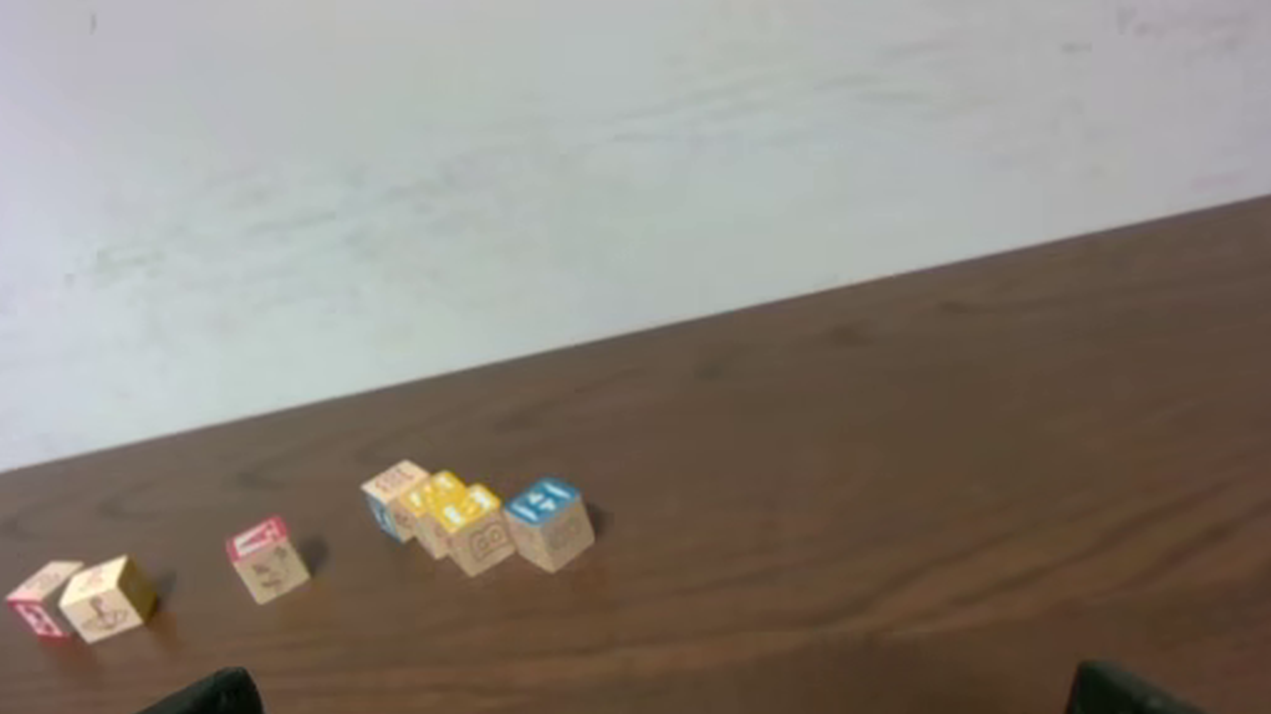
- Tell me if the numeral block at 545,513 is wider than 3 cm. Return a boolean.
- true
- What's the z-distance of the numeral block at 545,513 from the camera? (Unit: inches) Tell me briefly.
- From where the picture was taken, the numeral block at 545,513 is about 15.0 in away.
